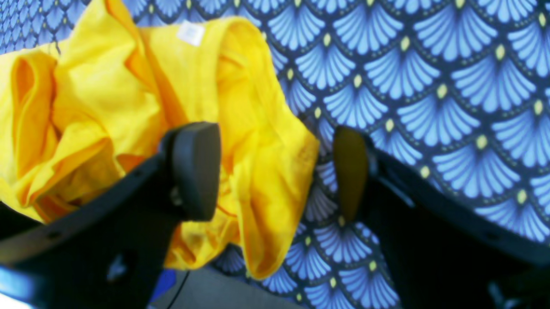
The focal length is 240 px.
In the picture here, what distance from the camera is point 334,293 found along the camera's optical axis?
0.472 feet

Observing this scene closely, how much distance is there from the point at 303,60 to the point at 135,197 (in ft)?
0.37

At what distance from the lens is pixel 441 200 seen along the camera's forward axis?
0.212 feet

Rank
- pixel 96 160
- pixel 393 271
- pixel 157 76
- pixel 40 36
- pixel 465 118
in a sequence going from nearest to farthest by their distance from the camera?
pixel 393 271 → pixel 465 118 → pixel 157 76 → pixel 96 160 → pixel 40 36

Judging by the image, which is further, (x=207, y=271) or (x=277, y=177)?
(x=207, y=271)

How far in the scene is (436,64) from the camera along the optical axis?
0.11 meters

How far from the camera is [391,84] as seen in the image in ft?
0.40

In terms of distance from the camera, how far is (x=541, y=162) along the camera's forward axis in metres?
0.10

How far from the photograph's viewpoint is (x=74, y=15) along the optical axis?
206 mm

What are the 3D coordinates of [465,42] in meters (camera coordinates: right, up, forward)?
(0.087, 0.052, 0.107)

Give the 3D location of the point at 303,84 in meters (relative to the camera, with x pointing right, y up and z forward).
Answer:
(0.016, 0.042, 0.139)

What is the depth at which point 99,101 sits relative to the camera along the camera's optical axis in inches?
5.87

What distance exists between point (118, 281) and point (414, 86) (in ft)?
0.47

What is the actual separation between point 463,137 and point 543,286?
0.09 meters

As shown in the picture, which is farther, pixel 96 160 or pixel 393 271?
pixel 96 160

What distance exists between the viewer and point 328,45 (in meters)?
0.13

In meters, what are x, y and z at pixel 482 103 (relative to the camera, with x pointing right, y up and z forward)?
(0.095, 0.024, 0.107)

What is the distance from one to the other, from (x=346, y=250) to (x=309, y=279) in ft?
0.11

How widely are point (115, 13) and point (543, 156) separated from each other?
0.23m

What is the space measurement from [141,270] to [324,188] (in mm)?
100

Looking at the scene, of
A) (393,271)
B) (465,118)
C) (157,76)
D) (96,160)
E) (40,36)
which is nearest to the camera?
(393,271)

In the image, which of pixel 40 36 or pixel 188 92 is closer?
pixel 188 92

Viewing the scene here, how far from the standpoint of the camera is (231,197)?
0.13 metres
